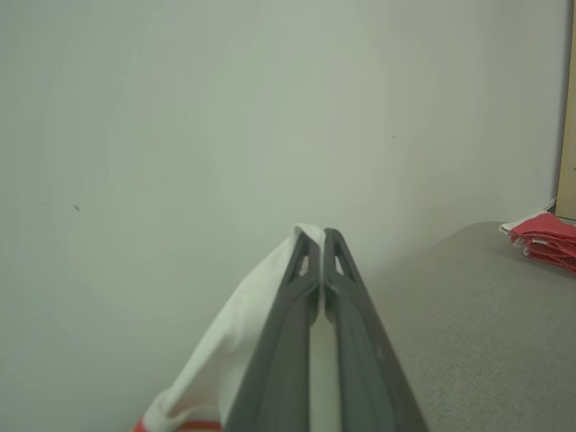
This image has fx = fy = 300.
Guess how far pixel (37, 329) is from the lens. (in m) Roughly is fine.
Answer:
Roughly 0.39 m.
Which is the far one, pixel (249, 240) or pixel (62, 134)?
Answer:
Pixel (249, 240).
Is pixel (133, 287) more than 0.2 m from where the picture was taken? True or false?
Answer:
True.
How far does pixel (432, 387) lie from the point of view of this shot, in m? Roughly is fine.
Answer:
Roughly 0.28 m.
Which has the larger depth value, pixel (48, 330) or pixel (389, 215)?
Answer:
Pixel (389, 215).
